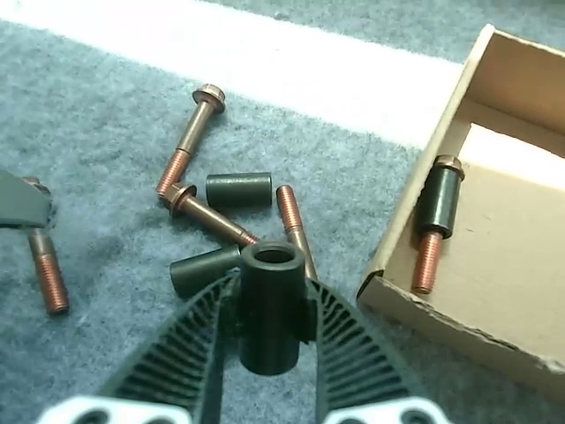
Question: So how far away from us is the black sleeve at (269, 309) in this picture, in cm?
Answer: approx. 11.1 cm

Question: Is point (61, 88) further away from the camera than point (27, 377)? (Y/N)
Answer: Y

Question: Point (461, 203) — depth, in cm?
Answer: approx. 22.2 cm

